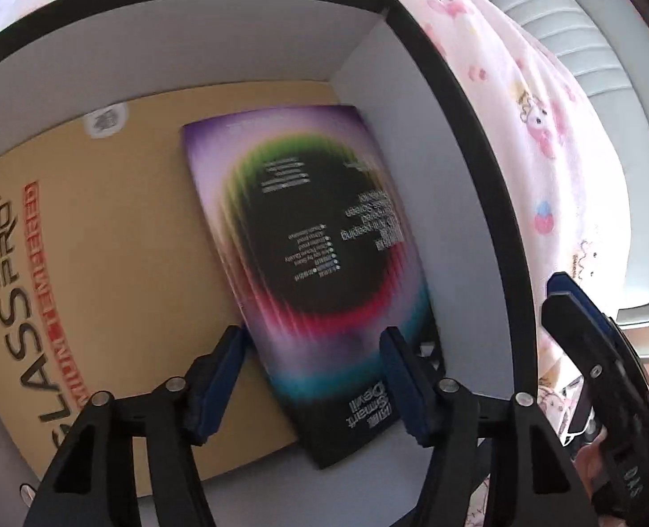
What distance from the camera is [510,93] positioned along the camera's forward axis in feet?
0.769

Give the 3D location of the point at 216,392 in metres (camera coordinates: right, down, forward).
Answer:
(-0.034, 0.041, 0.075)

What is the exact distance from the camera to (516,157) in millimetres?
245

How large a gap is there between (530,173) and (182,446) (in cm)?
37.3

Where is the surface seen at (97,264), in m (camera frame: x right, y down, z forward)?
(-0.110, 0.000, 0.099)

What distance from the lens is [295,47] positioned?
0.146 metres

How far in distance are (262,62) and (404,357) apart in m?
0.196

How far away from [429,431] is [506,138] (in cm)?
32.3

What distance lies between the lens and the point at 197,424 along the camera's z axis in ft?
0.189

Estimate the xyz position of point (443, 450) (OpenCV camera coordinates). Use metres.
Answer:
(0.030, 0.047, 0.052)

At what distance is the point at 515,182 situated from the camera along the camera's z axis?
248 mm

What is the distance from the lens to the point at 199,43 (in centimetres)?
10.8

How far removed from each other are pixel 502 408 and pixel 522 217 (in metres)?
0.272

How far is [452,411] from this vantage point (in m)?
0.065

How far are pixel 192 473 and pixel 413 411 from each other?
0.065 meters

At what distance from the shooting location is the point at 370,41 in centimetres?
15.5

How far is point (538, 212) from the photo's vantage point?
246 millimetres

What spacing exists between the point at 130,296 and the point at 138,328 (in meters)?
0.016
